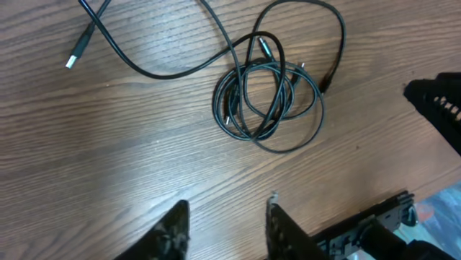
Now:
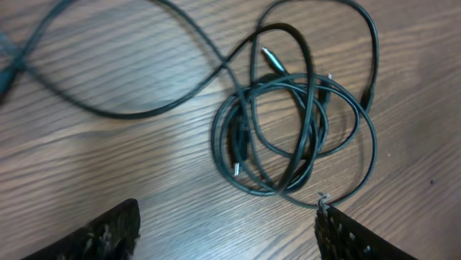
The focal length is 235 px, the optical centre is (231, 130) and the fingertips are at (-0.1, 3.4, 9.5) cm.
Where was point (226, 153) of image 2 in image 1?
[221, 108]
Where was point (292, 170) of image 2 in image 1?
[263, 126]
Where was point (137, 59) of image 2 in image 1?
[170, 34]
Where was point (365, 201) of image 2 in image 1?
[309, 153]
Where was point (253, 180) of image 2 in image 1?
[237, 128]
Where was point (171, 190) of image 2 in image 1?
[182, 128]
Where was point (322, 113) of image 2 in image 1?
[291, 90]
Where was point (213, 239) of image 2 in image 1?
[204, 162]
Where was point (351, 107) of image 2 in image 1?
[313, 89]
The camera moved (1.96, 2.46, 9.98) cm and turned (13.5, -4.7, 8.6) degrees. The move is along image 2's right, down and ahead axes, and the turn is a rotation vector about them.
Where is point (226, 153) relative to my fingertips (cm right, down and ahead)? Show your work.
Same point in image 1: (221, 108)
Lens distortion: small, but the point shifts too little to triangulate reliably
Depth ≈ 21.9 cm
Right of the camera = (x - centre x) · depth / focal length = (226 - 231) · 21.9 / 235 = -0.5 cm
Down from the camera = (y - centre y) · depth / focal length = (153 - 130) · 21.9 / 235 = 2.1 cm
Offset = (right, down, depth) - fingertips = (-0.5, 2.1, 21.9) - (-0.1, 3.4, 9.5) = (-0.4, -1.3, 12.4) cm
Between the fingers? no
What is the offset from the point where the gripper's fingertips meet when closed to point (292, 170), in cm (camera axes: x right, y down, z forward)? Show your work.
Same point in image 1: (263, 126)
Lens distortion: small
With the camera's turn undone = (263, 126) rotated by (-13.5, 4.7, -8.6) degrees = (287, 176)
Parallax in y = 176 - 170 = 6 px, too small to triangulate
Depth ≈ 23.1 cm
Right of the camera = (x - centre x) · depth / focal length = (292 - 231) · 23.1 / 235 = 6.0 cm
Down from the camera = (y - centre y) · depth / focal length = (170 - 130) · 23.1 / 235 = 3.9 cm
Offset = (right, down, depth) - fingertips = (6.0, 3.9, 23.1) - (-0.1, 3.4, 9.5) = (6.1, 0.5, 13.6) cm
Between the fingers? no
